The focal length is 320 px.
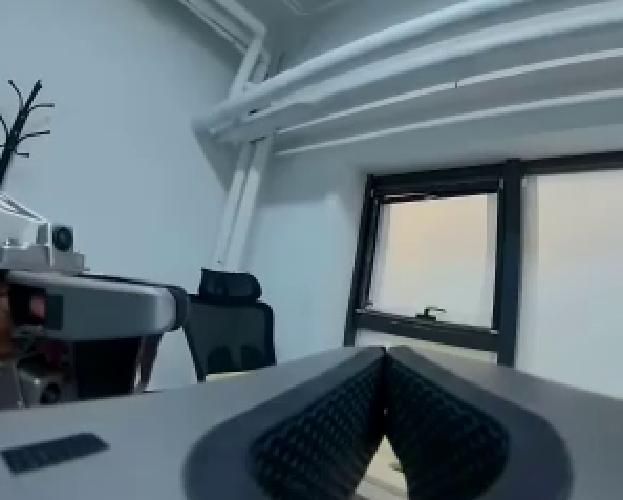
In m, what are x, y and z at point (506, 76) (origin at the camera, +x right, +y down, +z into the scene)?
(0.808, -0.723, 1.030)

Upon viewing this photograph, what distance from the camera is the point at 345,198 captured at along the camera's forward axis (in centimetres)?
185.8

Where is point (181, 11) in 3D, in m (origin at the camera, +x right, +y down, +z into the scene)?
(-1.115, -1.762, 2.033)

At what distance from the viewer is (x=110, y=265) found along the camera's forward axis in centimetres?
200.6

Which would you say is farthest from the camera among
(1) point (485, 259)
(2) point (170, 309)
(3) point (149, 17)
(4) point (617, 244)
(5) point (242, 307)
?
(3) point (149, 17)

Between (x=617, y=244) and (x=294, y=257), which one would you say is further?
(x=294, y=257)

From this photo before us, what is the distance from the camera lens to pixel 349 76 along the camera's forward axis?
1431 millimetres

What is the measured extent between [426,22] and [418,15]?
0.888m

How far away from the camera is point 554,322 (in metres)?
1.167

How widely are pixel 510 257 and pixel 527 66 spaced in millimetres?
864

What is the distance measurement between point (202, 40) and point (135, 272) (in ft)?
5.867

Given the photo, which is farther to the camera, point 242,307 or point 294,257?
point 294,257

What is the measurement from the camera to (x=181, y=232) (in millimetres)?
2318

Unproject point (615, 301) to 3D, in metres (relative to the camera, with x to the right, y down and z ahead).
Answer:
(1.262, 0.290, 0.976)

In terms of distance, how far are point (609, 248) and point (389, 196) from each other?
1243mm

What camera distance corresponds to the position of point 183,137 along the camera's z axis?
2.247 meters

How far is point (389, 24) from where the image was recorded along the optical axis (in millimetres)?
1661

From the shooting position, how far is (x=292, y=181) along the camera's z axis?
7.041 feet

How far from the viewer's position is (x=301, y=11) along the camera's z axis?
2081 mm

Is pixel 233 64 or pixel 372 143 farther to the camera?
pixel 233 64

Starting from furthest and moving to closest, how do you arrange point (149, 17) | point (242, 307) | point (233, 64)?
point (233, 64) → point (149, 17) → point (242, 307)

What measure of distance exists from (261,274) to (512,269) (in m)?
1.560

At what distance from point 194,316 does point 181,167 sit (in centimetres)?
126.1
